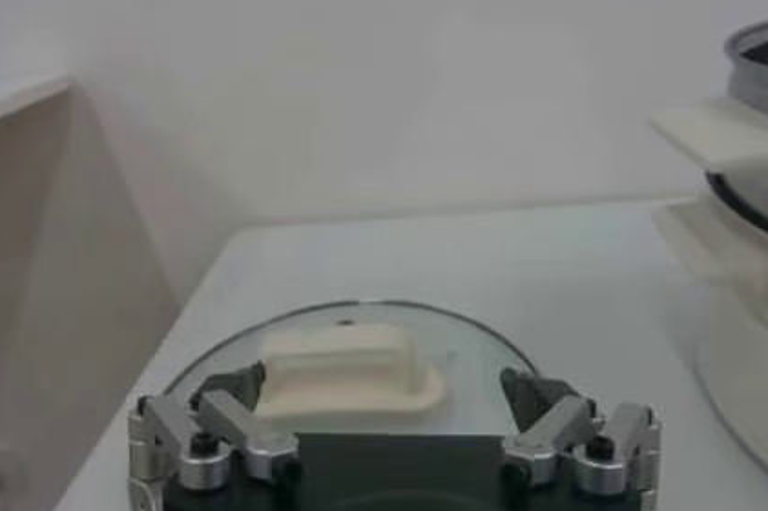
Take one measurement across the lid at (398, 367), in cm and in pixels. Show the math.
Physical size: about 26.5 cm
Endpoints: (194, 364), (535, 370)
Size in the image = sqrt((535 - 194)^2 + (370 - 364)^2) = 341 px
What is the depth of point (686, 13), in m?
0.583
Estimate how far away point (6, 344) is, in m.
0.873
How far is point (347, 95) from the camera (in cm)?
65.7
